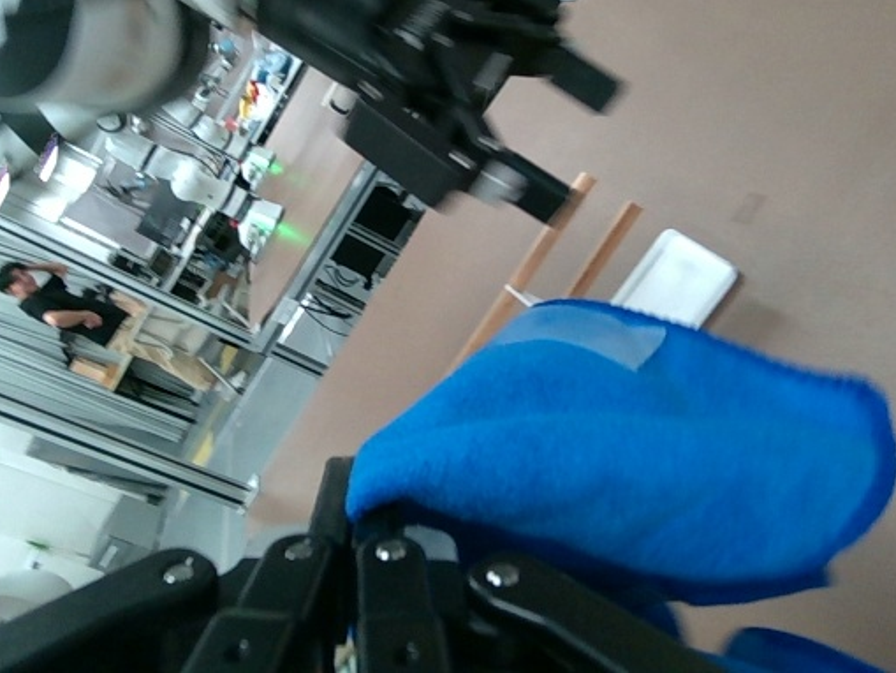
1. Would you mind estimating how wide the bright blue towel at <631, 448> is?
Just about 5.8 cm.
2. Estimate the actual length of the bright blue towel at <631, 448>.
close to 9.2 cm
